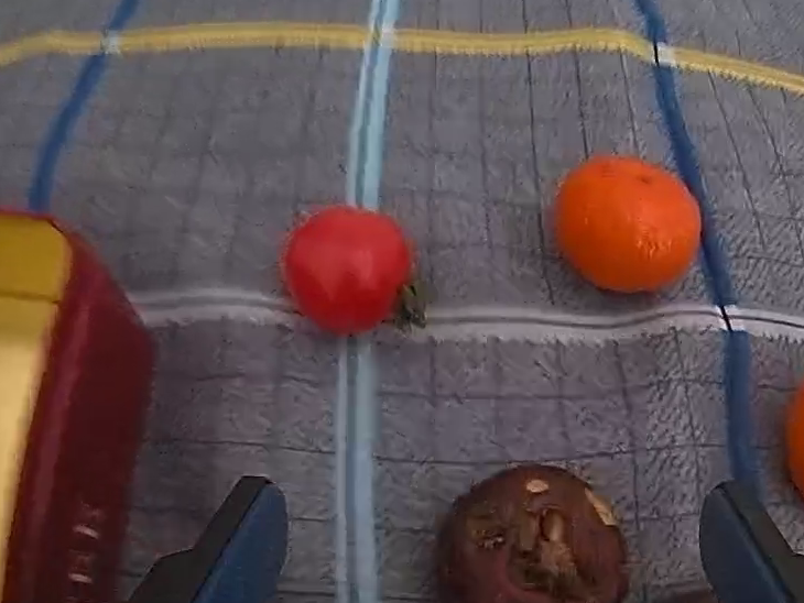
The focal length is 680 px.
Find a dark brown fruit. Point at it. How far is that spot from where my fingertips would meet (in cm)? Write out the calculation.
Where the fingertips would meet: at (489, 482), depth ≈ 13.1 cm
Dark brown fruit: at (533, 558), depth ≈ 13.0 cm
Forward = object depth - fingertip depth = 13.0 - 13.1 = -0.1 cm
Right of the fingertips ≈ 0.9 cm
Down from the fingertips ≈ 1.6 cm
Straight-line distance = √(forward² + right² + down²) = √((-0.1)² + 0.9² + 1.6²) = 1.8 cm
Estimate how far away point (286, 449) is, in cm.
15.4
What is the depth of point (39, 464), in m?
0.103
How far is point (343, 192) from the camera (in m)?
0.190
